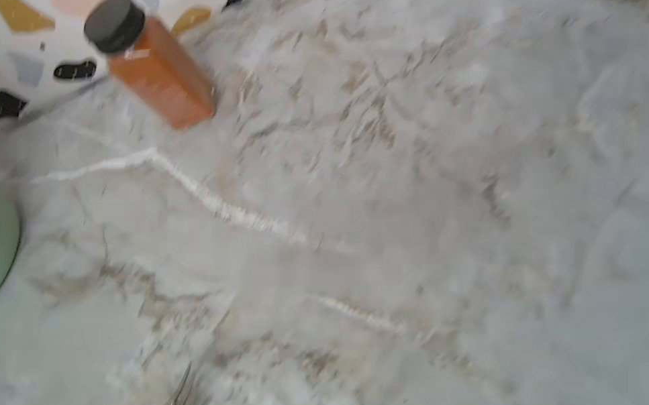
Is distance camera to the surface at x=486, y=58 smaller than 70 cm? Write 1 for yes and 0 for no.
1
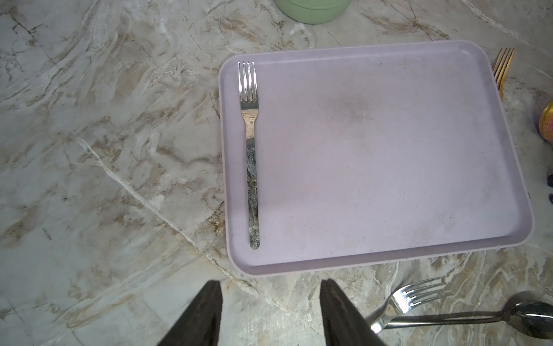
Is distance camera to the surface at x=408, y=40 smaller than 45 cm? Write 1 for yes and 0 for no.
1
